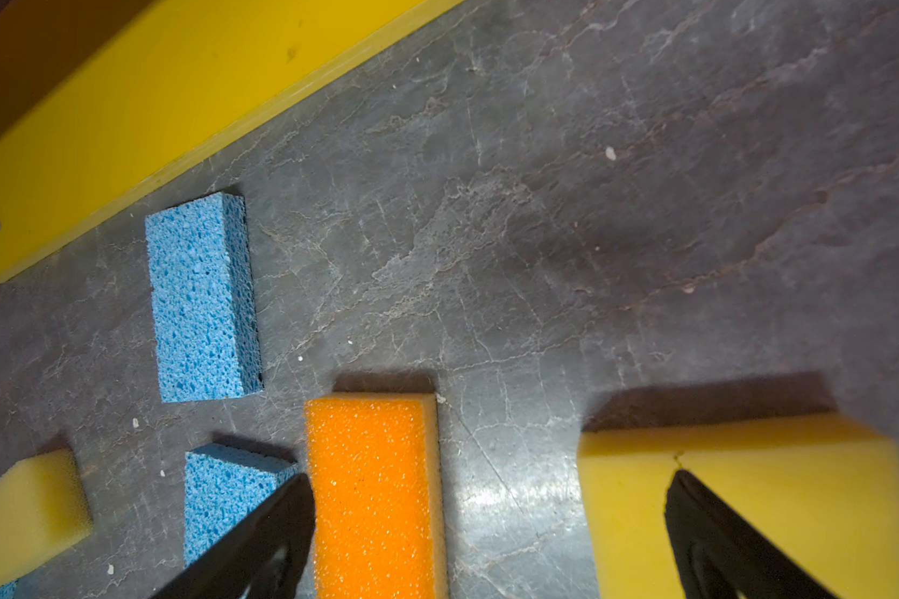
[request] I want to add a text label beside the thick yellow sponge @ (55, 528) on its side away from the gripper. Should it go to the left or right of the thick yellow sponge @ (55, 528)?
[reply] left
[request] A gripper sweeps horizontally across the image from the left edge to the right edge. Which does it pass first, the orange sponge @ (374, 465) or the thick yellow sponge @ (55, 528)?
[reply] the thick yellow sponge
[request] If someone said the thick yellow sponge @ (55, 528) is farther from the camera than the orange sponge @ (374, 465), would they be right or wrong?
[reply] right
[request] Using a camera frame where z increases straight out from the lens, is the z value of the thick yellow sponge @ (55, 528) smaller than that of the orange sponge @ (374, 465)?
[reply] no
